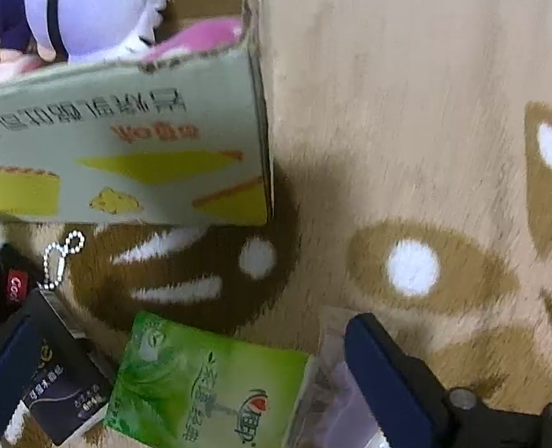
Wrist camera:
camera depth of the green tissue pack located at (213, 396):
5.1 inches
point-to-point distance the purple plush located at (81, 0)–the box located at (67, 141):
3.4 inches
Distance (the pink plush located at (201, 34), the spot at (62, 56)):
3.2 inches
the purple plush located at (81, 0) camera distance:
5.5 inches
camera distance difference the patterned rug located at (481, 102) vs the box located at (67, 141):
4.0 inches
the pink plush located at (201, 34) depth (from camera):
5.3 inches
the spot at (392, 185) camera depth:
7.5 inches
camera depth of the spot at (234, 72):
3.2 inches
